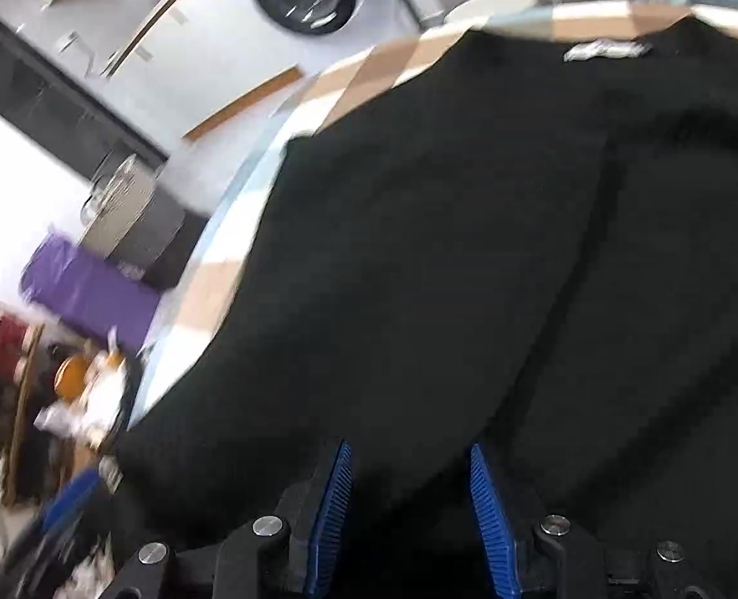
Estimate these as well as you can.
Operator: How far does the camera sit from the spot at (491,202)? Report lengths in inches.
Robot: 6.7
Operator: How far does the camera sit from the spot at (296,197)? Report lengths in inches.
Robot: 10.3
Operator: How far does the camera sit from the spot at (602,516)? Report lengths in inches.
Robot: 3.4
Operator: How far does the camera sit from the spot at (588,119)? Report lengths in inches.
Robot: 6.6
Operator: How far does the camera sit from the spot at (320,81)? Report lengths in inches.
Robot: 16.8
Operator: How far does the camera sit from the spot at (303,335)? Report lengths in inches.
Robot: 7.1
